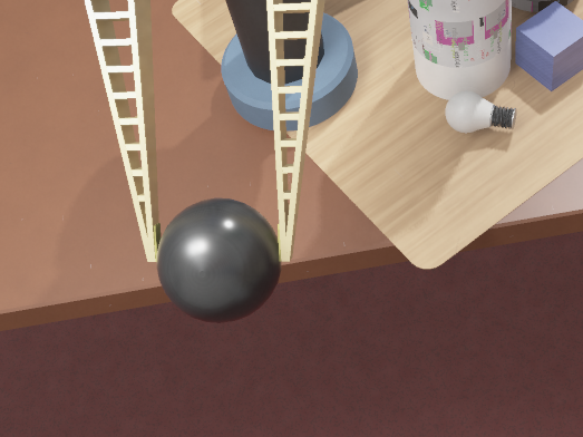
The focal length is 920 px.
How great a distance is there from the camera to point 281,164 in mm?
401

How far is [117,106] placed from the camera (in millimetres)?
411

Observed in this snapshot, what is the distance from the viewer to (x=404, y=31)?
2.502 feet

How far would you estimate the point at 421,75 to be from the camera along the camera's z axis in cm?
71.6

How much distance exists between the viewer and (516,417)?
1464 millimetres

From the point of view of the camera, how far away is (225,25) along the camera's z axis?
806mm

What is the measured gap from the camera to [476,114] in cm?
67.1

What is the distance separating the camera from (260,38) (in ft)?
2.20

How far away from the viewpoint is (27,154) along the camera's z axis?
2.522 feet

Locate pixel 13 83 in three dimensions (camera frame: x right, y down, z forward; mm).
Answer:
(-246, -120, 817)
